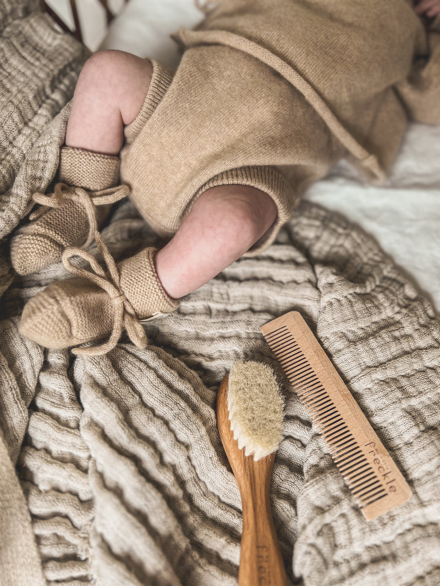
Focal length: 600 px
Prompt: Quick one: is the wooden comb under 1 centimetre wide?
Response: No

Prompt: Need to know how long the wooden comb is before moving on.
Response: Approx. 11.7 centimetres

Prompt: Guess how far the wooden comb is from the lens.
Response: Approx. 31.9 centimetres

